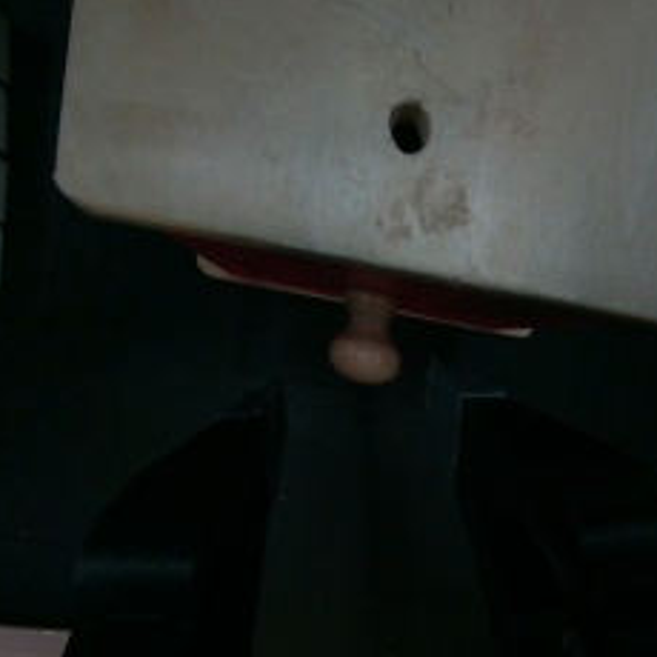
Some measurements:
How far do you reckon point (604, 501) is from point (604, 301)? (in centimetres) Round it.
4 centimetres

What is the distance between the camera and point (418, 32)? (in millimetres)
96 millimetres

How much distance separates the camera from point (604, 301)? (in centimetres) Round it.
9 centimetres

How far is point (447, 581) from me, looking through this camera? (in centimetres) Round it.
21 centimetres

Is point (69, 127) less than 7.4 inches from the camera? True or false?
true

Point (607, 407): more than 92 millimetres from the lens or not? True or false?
true

